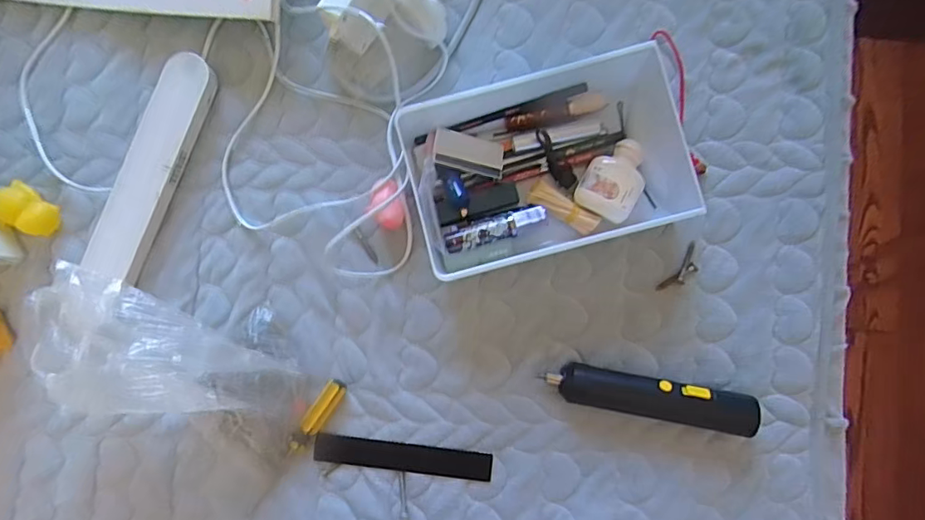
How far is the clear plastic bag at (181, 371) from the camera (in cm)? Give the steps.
Edges: (26, 314), (302, 413)
Physical size across the view ≈ 23.0 cm
Size in pixels = √((302 - 26)² + (413 - 314)²) = 293 px
Focal length ≈ 520 px
Depth = focal length × physical size / size in pixels = 520 × 23.0 / 293 = 40.8 cm
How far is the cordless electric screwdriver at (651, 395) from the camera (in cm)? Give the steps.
Edges: (542, 376), (760, 418)
Physical size across the view ≈ 19.3 cm
Size in pixels = √((760 - 542)² + (418 - 376)²) = 222 px
Depth = focal length × physical size / size in pixels = 520 × 19.3 / 222 = 45.2 cm
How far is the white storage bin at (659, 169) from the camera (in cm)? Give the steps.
Edges: (416, 206), (686, 135)
Physical size across the view ≈ 24.0 cm
Size in pixels = √((686 - 416)² + (206 - 135)²) = 279 px
Depth = focal length × physical size / size in pixels = 520 × 24.0 / 279 = 44.7 cm
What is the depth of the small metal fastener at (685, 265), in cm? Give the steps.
Edges: (695, 242), (658, 290)
Physical size across the view ≈ 5.5 cm
Size in pixels = √((695 - 658)² + (290 - 242)²) = 61 px
Depth = focal length × physical size / size in pixels = 520 × 5.5 / 61 = 46.9 cm
